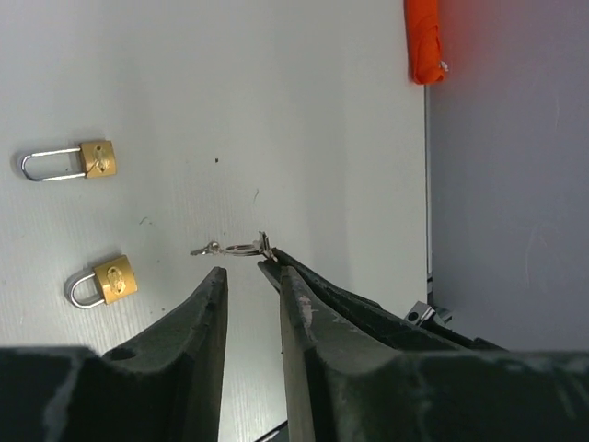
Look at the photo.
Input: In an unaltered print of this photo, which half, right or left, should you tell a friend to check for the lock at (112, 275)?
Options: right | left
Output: left
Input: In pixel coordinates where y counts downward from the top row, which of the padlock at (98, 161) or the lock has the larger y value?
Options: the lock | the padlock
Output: the lock
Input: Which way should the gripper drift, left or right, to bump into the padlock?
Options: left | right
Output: left
